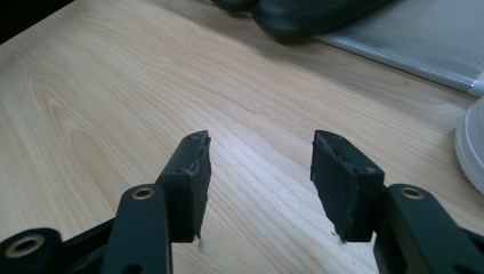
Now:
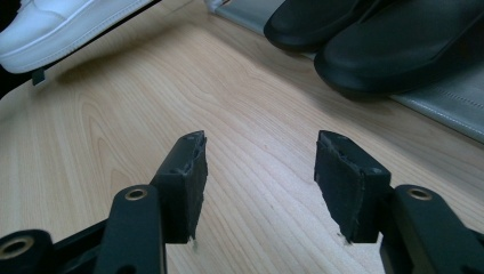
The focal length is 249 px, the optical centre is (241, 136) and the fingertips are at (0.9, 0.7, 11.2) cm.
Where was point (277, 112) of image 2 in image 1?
[225, 62]
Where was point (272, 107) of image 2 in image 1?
[220, 59]
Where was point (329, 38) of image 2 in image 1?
out of view
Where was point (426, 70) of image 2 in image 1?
[339, 9]
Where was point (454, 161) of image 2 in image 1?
[366, 80]
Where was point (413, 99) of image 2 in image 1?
[335, 38]
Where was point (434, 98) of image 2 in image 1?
[350, 36]
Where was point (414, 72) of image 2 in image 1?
[331, 11]
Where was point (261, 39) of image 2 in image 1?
[208, 6]
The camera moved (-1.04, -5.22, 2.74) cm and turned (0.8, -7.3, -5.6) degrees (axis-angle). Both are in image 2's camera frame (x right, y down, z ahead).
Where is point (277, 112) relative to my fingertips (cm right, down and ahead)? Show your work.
Match in image 1: (225, 62)
Lens distortion: small
With the camera's turn undone = (225, 62) rotated by (-0.8, 7.3, 5.6) degrees = (264, 66)
Parallax in y = 66 - 112 = -46 px
Pixels from centre = 66 - 136 = -70 px
Depth = (focal length · move down - pixels from centre · move ahead) / parallax = (249 · (-5.22) - (-70) · 2.74) / (-46) = (-1299.78 - (-191.8)) / (-46) = -1107.98 / (-46) = 24.1 cm
Right of the camera = (x - centre x) · depth / focal length = (277 - 241) · 24.1 / 249 = 3.5 cm
Down from the camera = (y - centre y) · depth / focal length = (112 - 136) · 24.1 / 249 = -2.3 cm
Offset = (right, down, depth) - fingertips = (3.5, -2.3, 24.1) - (0.9, 0.7, 11.2) = (2.6, -3.0, 12.9) cm
Is that point where the fingertips would close? no
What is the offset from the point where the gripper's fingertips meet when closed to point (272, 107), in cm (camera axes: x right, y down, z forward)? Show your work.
Match in image 1: (220, 59)
Lens distortion: small
With the camera's turn undone = (220, 59) rotated by (-0.8, 7.3, 5.6) degrees = (259, 63)
Parallax in y = 63 - 107 = -44 px
Pixels from centre = 63 - 136 = -73 px
Depth = (focal length · move down - pixels from centre · move ahead) / parallax = (249 · (-5.22) - (-73) · 2.74) / (-44) = (-1299.78 - (-200.02)) / (-44) = -1099.76 / (-44) = 25.0 cm
Right of the camera = (x - centre x) · depth / focal length = (272 - 241) · 25.0 / 249 = 3.1 cm
Down from the camera = (y - centre y) · depth / focal length = (107 - 136) · 25.0 / 249 = -2.9 cm
Offset = (right, down, depth) - fingertips = (3.1, -2.9, 25.0) - (0.9, 0.7, 11.2) = (2.2, -3.6, 13.8) cm
Is that point where the fingertips would close? no
